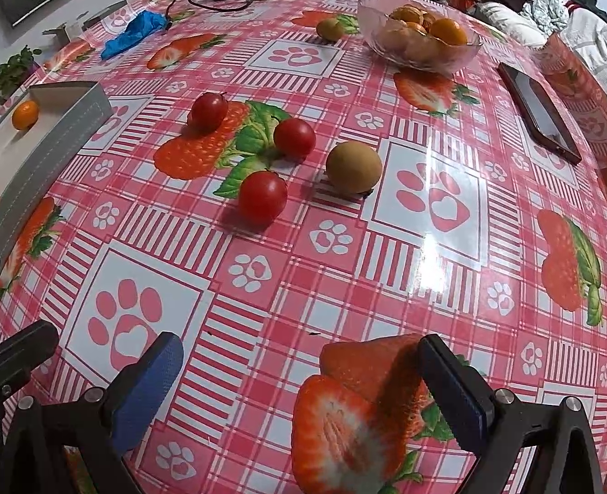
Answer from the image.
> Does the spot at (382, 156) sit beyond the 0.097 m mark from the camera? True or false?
true
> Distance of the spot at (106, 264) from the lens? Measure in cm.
about 12.2 cm
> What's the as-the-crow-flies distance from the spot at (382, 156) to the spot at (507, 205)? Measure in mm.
about 88 mm
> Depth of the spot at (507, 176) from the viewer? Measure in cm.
about 15.6 cm
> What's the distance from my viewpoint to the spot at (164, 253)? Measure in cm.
about 12.6 cm
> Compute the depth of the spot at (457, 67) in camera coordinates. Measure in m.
about 0.190 m
